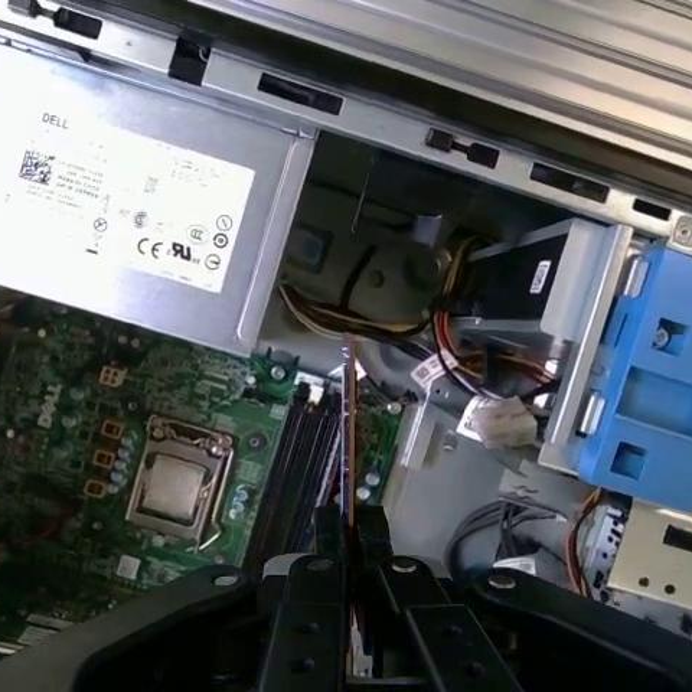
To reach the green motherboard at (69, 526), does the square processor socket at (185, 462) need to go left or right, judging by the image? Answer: left
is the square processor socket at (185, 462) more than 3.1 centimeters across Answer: yes
